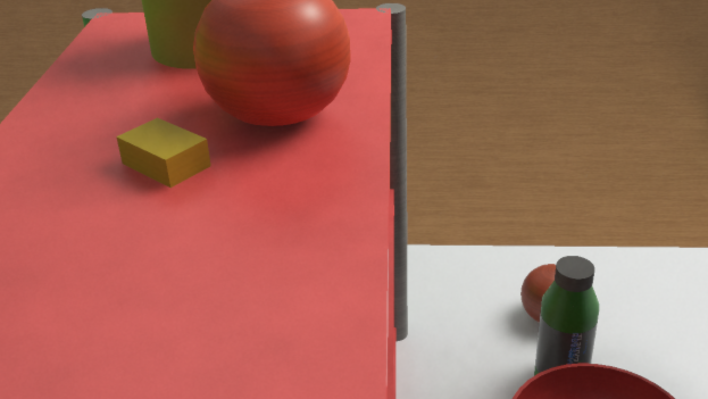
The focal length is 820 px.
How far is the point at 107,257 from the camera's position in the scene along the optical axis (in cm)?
34.9

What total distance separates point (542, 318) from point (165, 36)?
36.8 centimetres

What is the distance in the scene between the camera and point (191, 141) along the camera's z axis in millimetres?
400

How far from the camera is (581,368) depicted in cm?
64.8

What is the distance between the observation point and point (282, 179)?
397 millimetres

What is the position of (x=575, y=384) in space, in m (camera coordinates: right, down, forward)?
(0.177, 0.148, 0.653)

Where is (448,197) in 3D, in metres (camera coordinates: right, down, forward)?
(0.254, -0.006, 2.203)

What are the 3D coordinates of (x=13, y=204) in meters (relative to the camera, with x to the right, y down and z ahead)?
(-0.159, 0.002, 0.388)

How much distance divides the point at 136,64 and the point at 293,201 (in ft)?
0.654

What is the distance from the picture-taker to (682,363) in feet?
2.340

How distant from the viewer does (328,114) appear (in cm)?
45.3

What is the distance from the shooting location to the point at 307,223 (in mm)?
364

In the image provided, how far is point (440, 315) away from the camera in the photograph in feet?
2.558

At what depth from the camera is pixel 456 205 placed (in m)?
2.169
